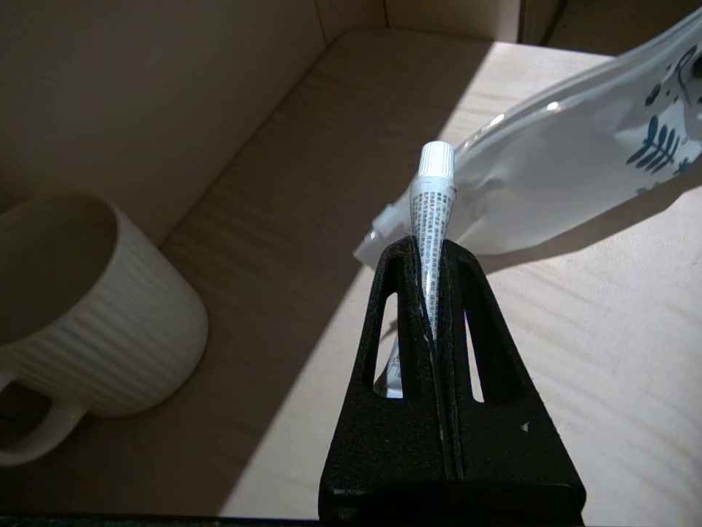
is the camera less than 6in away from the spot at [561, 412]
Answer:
No
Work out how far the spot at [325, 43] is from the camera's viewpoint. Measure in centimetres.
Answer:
Its depth is about 45.6cm.
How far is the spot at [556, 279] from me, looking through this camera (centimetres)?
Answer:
That's 27.4cm.
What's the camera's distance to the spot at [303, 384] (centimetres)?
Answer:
That's 26.9cm.
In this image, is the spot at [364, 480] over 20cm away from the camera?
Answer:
No
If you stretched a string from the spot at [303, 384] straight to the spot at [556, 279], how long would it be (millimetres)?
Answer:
Approximately 159mm.
